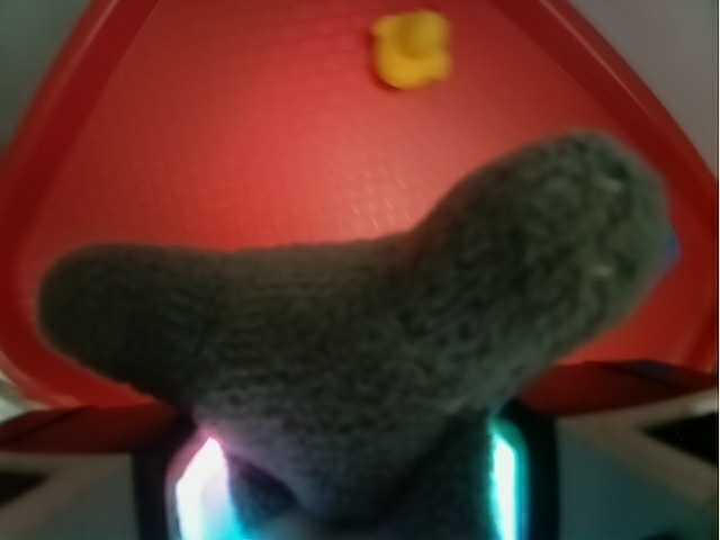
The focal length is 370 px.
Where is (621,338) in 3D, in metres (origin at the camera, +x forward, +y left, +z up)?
(0.233, -0.184, -0.041)

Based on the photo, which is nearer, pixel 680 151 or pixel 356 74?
pixel 356 74

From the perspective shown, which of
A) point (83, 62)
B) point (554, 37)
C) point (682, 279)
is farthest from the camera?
point (682, 279)

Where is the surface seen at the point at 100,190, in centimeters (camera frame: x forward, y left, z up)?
(16.8, 11.3, 4.0)

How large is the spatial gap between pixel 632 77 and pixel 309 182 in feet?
0.616

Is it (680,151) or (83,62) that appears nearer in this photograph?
(83,62)

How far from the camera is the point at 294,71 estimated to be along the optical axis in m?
0.168

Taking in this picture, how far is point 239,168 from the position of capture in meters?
0.175

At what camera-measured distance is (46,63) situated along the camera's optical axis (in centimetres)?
15.3

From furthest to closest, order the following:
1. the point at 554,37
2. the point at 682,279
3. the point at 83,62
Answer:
the point at 682,279 → the point at 554,37 → the point at 83,62

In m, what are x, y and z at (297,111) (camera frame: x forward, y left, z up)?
(0.173, 0.021, 0.077)

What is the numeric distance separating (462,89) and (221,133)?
12.0 centimetres

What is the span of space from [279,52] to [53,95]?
0.102 metres

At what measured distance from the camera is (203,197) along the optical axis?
17.5 cm

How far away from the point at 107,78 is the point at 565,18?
22.3 cm

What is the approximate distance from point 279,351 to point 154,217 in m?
0.149

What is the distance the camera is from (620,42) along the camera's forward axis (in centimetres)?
17.8

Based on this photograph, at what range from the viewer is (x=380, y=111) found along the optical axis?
179mm

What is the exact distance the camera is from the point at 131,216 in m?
0.172

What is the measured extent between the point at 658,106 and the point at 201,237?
0.263 meters

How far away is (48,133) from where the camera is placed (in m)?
0.155

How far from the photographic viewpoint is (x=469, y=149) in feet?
0.622

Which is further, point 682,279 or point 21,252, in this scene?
point 682,279
